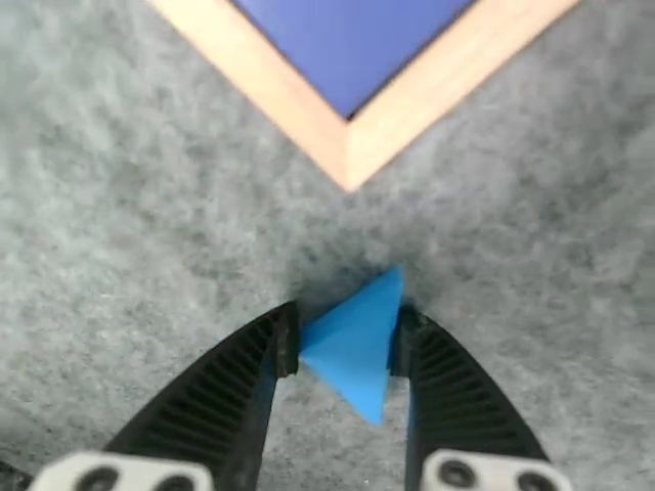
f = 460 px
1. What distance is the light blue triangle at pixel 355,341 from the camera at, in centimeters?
around 11.3 cm
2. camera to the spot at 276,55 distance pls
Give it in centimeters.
around 8.2 cm
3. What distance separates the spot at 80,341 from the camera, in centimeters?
around 13.4 cm
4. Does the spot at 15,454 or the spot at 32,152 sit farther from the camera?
the spot at 15,454
